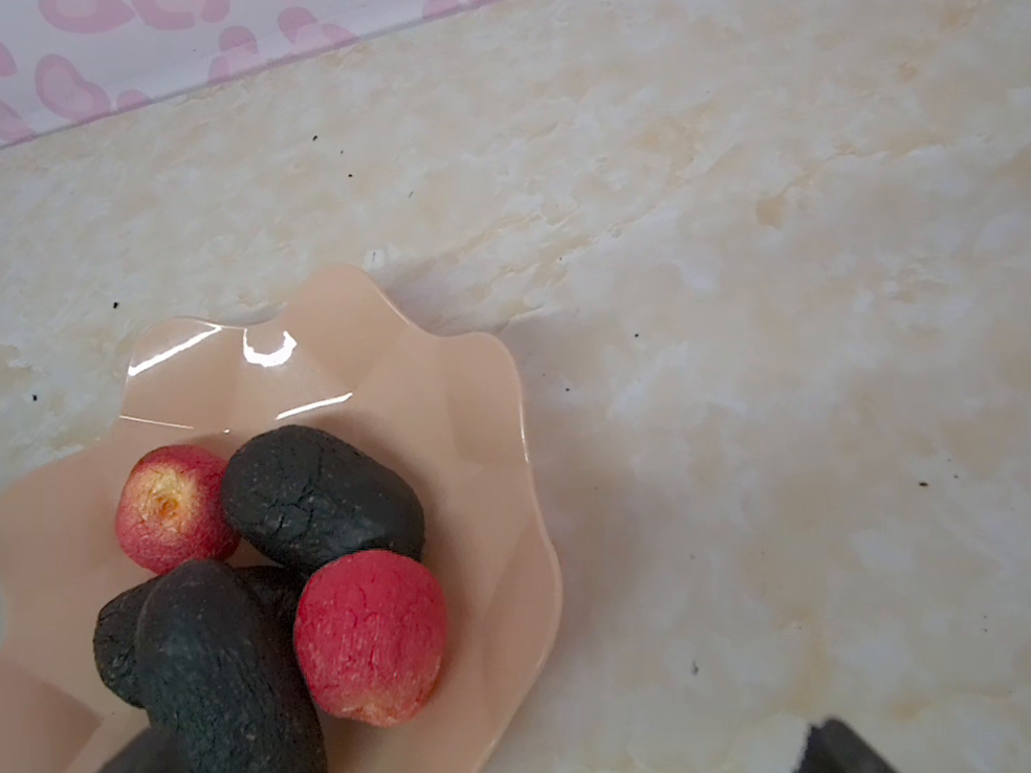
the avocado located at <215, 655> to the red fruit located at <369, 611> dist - 2.0 inches.
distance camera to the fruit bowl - 13.3 inches.
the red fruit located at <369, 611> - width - 2.0 inches.
